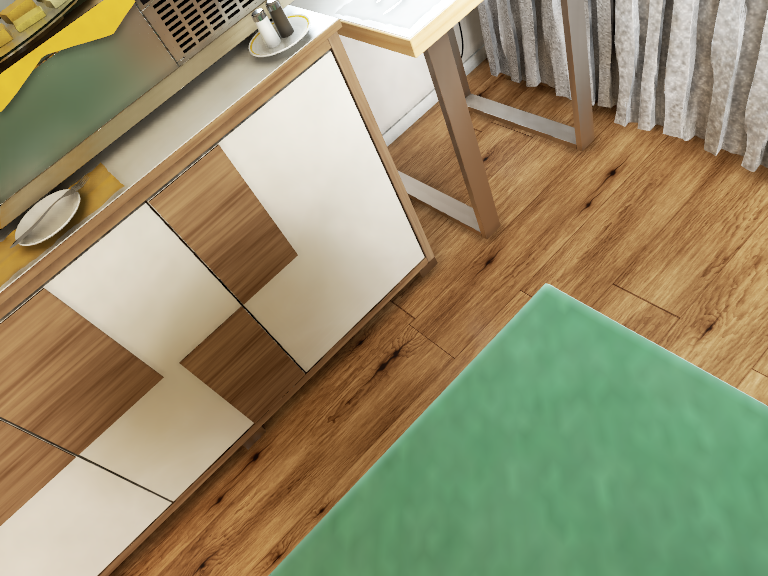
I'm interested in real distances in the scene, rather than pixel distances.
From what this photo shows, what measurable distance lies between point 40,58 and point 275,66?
418 millimetres

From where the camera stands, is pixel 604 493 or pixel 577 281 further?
pixel 577 281

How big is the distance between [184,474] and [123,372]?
0.414 m

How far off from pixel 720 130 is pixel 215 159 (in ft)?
4.412

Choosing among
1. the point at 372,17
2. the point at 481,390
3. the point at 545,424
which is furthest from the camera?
the point at 372,17

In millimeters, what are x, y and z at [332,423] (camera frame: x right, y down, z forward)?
(-144, 378, 1607)

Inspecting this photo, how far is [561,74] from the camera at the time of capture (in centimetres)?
194.0

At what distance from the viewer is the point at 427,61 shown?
4.390ft

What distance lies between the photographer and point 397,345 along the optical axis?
1.686m

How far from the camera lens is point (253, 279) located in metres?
1.374

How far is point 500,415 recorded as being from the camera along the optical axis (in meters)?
0.642

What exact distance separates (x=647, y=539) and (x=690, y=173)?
1.454 metres

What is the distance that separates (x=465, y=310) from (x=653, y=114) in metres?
0.839

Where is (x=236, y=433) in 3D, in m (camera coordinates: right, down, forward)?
(-0.406, 0.401, 1.588)

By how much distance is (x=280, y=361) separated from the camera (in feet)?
5.125

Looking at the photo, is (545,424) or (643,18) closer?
(545,424)

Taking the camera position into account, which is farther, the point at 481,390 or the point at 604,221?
the point at 604,221

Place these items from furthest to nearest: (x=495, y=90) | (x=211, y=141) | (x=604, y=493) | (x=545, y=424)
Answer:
(x=495, y=90) > (x=211, y=141) > (x=545, y=424) > (x=604, y=493)

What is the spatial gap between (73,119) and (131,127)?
10.8 cm

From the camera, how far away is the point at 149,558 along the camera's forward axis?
1553mm

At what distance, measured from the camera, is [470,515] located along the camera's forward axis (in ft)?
1.937

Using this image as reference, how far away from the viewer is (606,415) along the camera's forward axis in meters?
0.603

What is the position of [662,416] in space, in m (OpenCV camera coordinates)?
(0.282, 0.130, 0.584)
